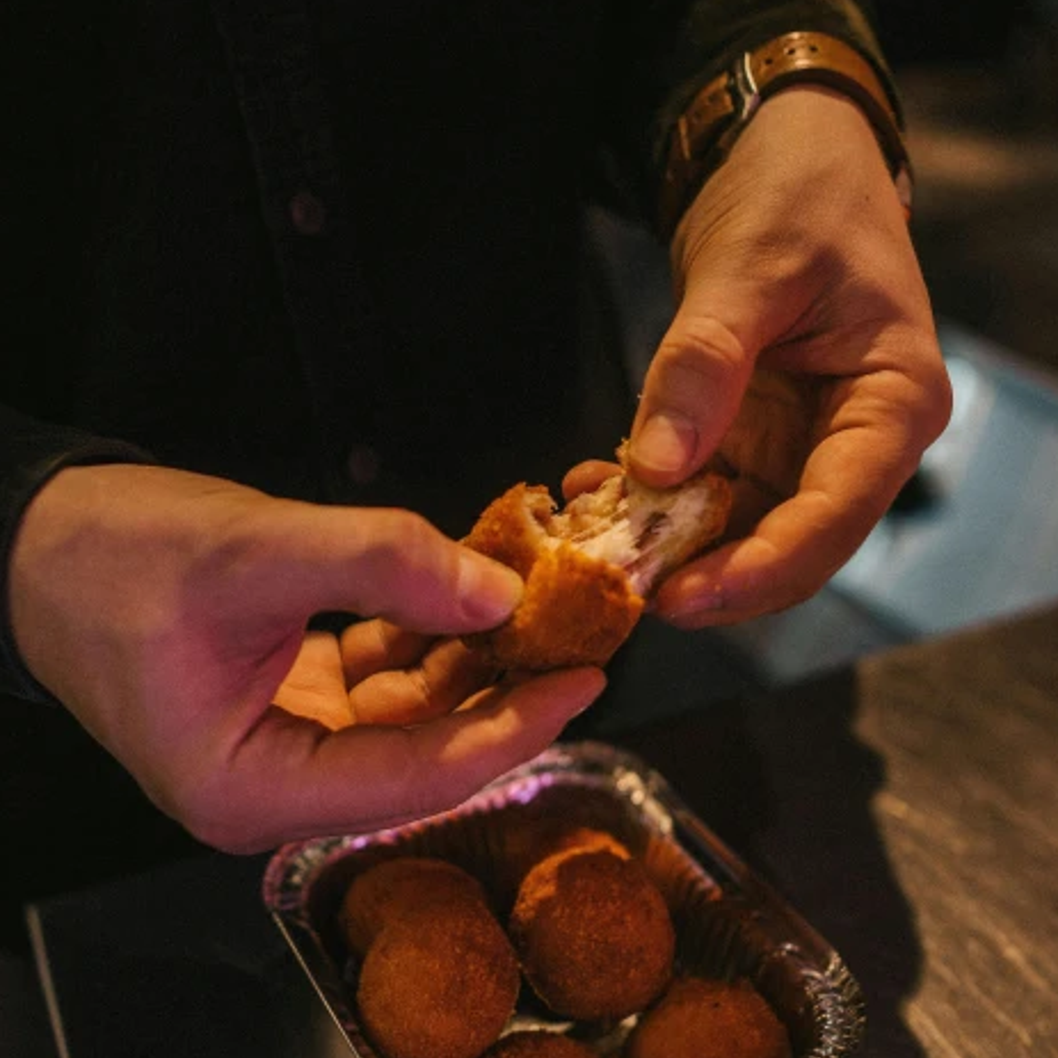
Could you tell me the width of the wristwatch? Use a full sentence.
For the wristwatch, the width is 0.065 m.
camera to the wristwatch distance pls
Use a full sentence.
The camera sees the wristwatch at a depth of 0.471 m.
